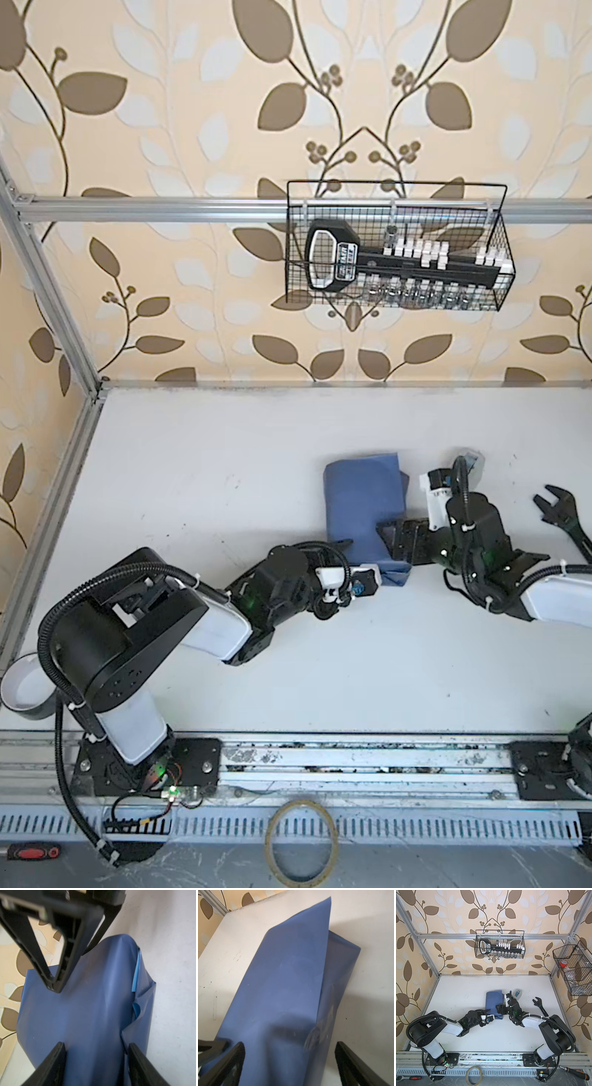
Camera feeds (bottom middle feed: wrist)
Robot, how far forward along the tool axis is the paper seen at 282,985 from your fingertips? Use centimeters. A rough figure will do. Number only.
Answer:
5
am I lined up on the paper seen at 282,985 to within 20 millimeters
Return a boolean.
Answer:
false
